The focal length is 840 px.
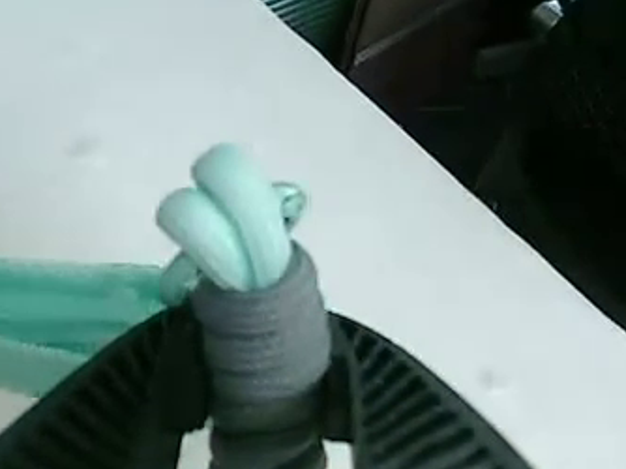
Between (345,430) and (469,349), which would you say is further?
(469,349)

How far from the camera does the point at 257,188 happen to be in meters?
0.119

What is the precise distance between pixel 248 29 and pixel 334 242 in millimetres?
185

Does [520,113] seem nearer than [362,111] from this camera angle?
No

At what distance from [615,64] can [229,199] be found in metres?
0.740

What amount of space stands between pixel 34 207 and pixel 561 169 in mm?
562

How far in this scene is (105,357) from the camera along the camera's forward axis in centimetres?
12.0

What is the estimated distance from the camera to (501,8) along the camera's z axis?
1.580m

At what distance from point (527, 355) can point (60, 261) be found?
278mm

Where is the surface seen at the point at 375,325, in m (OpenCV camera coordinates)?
(0.036, 0.053, 0.495)

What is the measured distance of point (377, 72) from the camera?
4.421ft

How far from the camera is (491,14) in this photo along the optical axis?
1.570 metres

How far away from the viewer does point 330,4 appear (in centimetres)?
126.5

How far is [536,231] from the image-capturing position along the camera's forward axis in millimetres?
903

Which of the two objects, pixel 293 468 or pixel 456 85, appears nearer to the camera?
pixel 293 468

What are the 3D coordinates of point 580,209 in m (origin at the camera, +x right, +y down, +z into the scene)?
(0.270, -0.026, 0.858)

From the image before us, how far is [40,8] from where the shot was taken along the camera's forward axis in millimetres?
553

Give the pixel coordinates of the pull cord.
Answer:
(237, 222)
